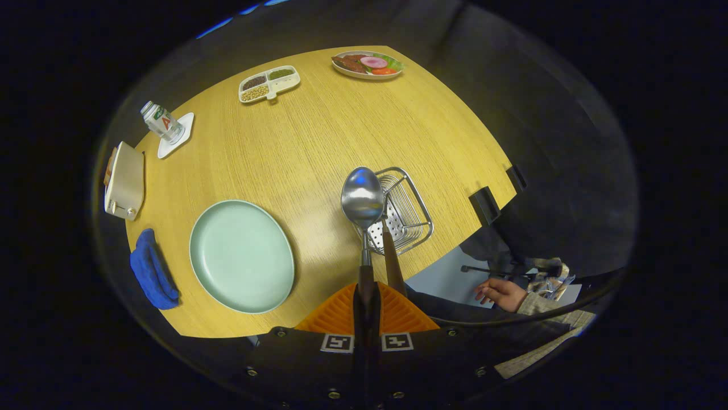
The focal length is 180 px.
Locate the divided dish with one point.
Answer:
(269, 83)

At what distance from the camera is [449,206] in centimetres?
33.4

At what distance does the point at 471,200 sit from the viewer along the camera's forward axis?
343 millimetres

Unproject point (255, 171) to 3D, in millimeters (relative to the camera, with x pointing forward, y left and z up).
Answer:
(275, 203, 76)

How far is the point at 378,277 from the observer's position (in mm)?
283

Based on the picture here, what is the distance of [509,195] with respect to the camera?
0.380 meters

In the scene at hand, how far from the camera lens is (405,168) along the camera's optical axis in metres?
0.332

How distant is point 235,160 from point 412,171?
34.4 centimetres

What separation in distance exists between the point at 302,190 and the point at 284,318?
25.8 cm

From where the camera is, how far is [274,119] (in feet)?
0.993

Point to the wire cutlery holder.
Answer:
[418,210]

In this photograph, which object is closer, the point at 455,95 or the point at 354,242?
the point at 354,242

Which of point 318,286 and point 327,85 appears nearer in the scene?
point 318,286

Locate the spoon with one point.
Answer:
(362,199)

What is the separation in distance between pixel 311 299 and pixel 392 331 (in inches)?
8.93

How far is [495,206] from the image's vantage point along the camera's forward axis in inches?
13.03

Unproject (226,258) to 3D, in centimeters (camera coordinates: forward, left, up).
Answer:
(22.2, 23.8, -9.6)

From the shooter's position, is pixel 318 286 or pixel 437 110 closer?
pixel 318 286

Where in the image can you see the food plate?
(368, 64)

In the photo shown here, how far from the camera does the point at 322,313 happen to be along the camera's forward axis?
0.093 meters

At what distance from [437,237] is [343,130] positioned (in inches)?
11.65
